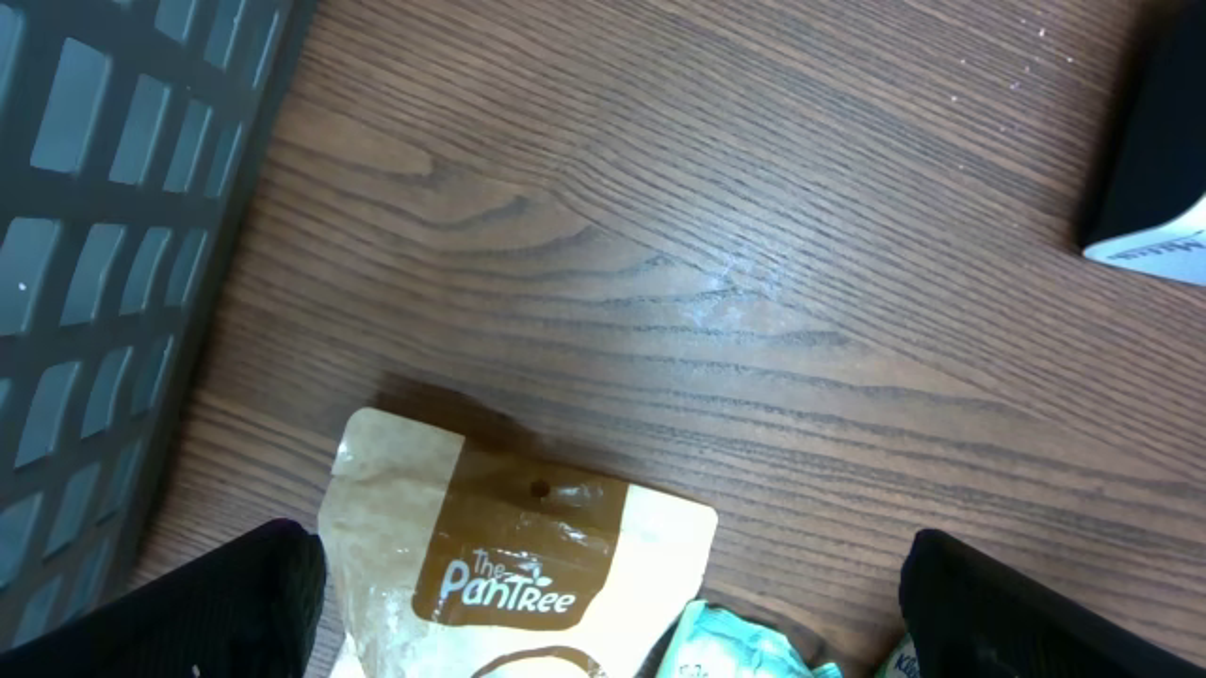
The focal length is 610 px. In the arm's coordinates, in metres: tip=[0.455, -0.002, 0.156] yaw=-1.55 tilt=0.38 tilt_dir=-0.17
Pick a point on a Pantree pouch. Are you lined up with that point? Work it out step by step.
Pantree pouch: pixel (517, 564)
Going straight down, the gripper lands at: (573, 390)
Offset right in the picture: about -0.021 m
Offset up in the picture: about -0.061 m
Picture right, in the arm's axes = (cos(yaw), sin(yaw)) = (cos(-1.55), sin(-1.55)) = (0.021, -1.000)
Picture up, in the arm's axes = (-sin(yaw), cos(yaw)) = (1.000, 0.021)
Move = offset right * picture right + offset up * picture up = -0.021 * (0.021, -1.000) + (-0.061) * (1.000, 0.021) = (-0.061, 0.020) m
Goal = tip + move = (0.455, -0.002) + (-0.061, 0.020) = (0.394, 0.018) m
Distance to move = sqrt((-0.061)^2 + 0.020^2) = 0.064 m
Lined up (within 0.02 m)? 0.064 >= 0.02, so no
